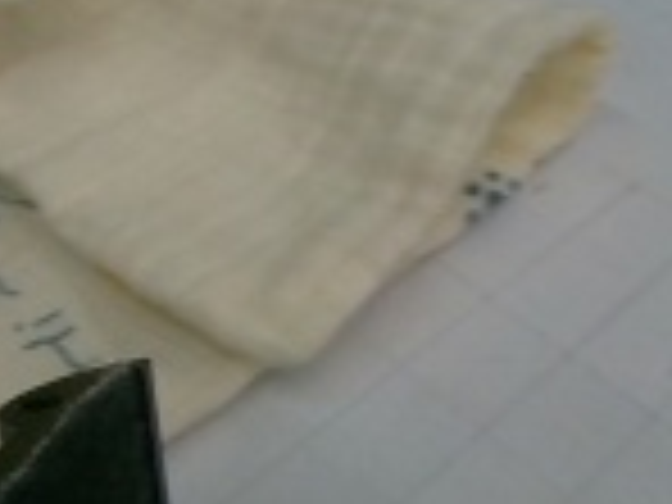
Operator: Calculate the distance from point <247, 351> to point <43, 351>. (Unit: cm)
Robot: 3.5 centimetres
Operator: Point <565, 106> — depth in cm?
Robot: 21.9 centimetres
Operator: What is the distance between the camera and point <637, 320> in cm?
Robot: 18.1 centimetres
Operator: If I drew a straight line from point <565, 106> to point <669, 365>, how long would it be in cm?
Robot: 7.1 centimetres
Operator: Is point <52, 501> or is point <43, 351> the farther one from the camera?
Robot: point <43, 351>
Operator: How far does point <669, 365> lie from the point of view of this shot in cm?
Robot: 17.3 centimetres
Operator: depth of point <247, 351>
(Unit: cm)
Robot: 17.6 centimetres
Operator: What's the range from the camera to point <197, 306> in cm?
Robot: 18.3 centimetres
